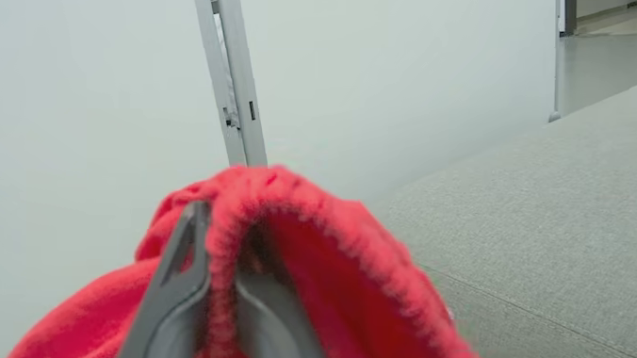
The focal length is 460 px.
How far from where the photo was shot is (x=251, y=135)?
3.036 feet

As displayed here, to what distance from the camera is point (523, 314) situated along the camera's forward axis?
20.11 inches

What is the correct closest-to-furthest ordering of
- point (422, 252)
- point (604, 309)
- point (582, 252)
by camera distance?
point (604, 309), point (582, 252), point (422, 252)

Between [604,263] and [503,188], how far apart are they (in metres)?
0.196

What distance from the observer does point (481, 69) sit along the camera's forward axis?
1.314 m

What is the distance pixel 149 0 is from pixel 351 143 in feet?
1.736

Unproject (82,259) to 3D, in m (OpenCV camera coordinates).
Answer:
(-0.418, 0.142, 0.756)

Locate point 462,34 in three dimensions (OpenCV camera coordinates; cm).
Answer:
(33.3, -34.2, 124.3)

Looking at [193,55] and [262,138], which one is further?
[262,138]

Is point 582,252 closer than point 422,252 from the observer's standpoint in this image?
Yes

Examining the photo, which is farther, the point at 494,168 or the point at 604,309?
the point at 494,168

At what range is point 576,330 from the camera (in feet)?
1.561

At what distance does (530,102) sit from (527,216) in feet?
3.075

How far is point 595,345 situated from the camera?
460 millimetres

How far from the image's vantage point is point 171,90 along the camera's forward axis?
818 mm

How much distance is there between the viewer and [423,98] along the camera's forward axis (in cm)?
120.2

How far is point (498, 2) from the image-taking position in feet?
4.260

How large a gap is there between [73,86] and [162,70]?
0.159 meters

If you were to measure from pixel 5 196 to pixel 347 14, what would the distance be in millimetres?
752

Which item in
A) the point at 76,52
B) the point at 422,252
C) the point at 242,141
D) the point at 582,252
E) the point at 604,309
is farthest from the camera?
the point at 242,141

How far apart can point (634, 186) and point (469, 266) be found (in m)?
0.234

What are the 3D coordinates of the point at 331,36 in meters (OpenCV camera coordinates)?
(0.021, -0.289, 1.004)

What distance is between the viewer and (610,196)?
63.5cm
